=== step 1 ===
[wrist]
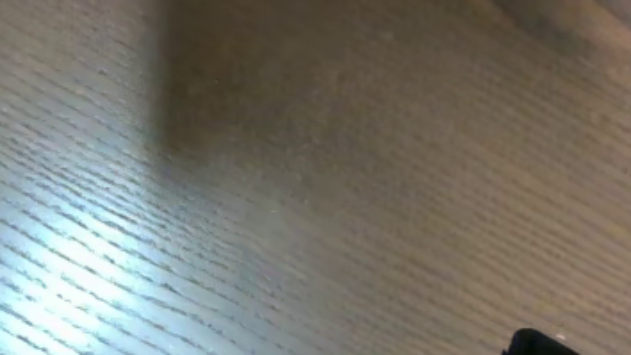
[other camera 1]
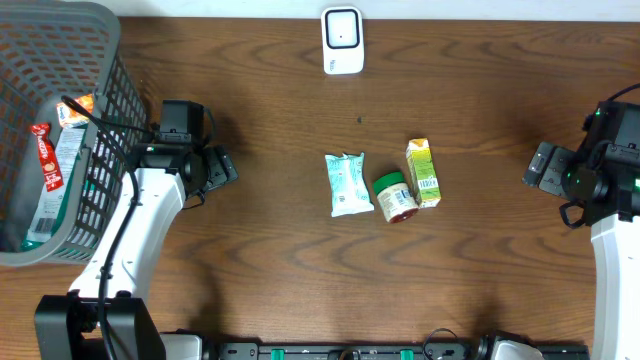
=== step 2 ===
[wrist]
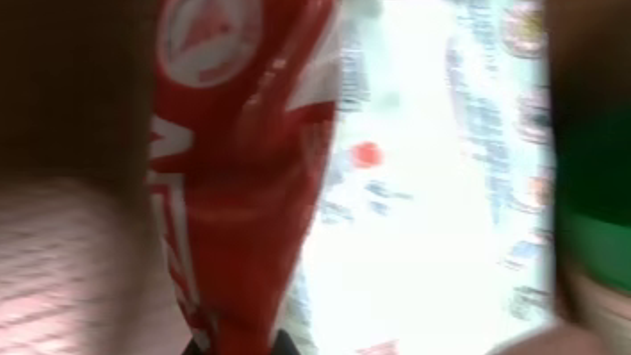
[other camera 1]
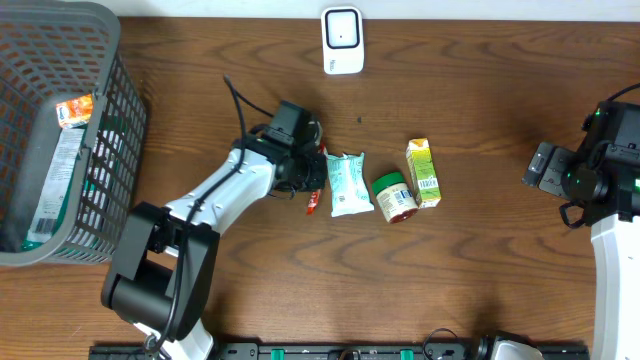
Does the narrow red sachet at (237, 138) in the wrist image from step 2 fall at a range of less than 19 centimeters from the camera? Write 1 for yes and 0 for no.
1

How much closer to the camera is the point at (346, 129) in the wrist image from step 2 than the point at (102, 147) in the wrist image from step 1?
6.1 centimeters

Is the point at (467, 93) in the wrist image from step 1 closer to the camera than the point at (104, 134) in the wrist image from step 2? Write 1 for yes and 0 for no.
0

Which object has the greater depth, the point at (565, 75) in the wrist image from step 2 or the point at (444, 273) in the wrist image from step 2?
the point at (565, 75) in the wrist image from step 2

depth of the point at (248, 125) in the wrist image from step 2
7.8 centimeters

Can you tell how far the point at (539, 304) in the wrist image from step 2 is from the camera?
16.4 centimeters

